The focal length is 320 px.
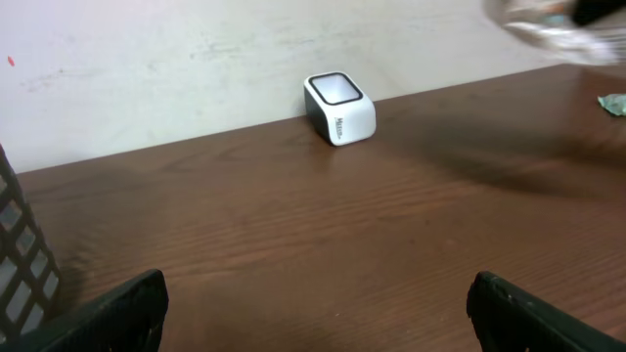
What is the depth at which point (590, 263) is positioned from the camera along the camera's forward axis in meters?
0.297

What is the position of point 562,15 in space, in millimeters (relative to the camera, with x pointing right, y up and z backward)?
(186, 122, -236)

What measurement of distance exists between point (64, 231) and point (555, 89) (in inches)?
36.28

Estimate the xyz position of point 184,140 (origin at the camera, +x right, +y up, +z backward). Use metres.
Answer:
(-0.237, 0.066, -0.572)

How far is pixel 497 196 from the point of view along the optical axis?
390mm

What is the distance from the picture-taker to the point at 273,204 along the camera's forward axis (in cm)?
39.9

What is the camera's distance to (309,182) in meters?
0.438

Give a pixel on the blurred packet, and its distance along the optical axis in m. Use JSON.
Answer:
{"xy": [553, 24], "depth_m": 0.242}

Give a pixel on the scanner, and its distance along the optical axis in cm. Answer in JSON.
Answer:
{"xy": [339, 109], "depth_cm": 49.5}

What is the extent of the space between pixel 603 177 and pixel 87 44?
0.738m

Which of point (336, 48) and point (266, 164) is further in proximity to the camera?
point (336, 48)

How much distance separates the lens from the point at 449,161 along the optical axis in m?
0.464

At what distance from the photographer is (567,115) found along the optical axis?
0.577 metres

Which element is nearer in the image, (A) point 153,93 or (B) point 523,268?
(B) point 523,268

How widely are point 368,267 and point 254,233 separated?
132 millimetres

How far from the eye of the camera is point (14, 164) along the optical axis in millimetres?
499

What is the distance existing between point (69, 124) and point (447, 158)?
588mm

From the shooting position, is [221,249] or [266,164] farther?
[266,164]

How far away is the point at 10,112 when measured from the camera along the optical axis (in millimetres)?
464
